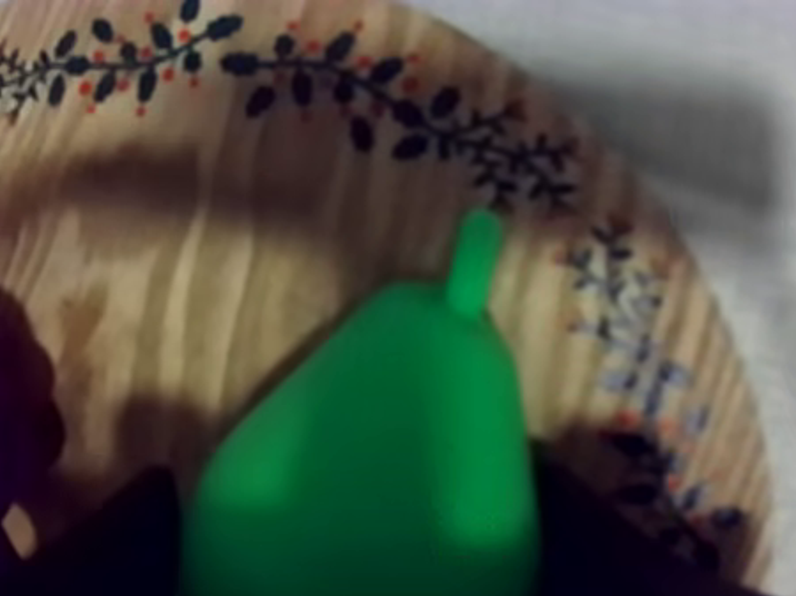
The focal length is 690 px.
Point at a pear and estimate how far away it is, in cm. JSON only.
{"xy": [359, 557], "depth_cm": 9.5}
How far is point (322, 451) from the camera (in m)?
0.10
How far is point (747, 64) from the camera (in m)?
0.14
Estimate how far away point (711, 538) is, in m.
0.13
